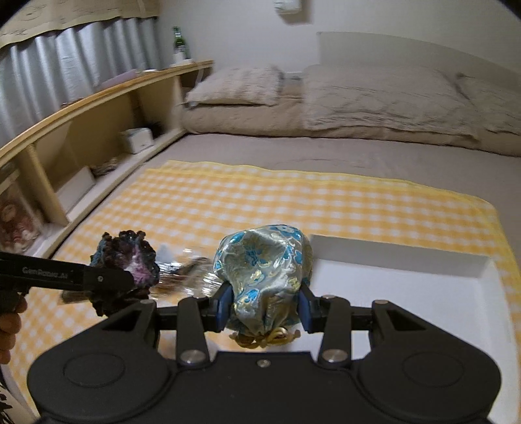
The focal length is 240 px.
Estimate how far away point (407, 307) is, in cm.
28.1
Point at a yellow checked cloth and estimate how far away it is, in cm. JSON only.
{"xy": [183, 205], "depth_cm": 54.7}
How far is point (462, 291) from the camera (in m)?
0.27
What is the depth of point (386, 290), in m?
0.31
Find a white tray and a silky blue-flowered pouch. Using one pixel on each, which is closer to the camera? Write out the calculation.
White tray: pixel (455, 290), depth ≈ 27.8 cm
Silky blue-flowered pouch: pixel (266, 262), depth ≈ 12.6 cm
Comparison: 12.6 < 27.8
Closer: silky blue-flowered pouch
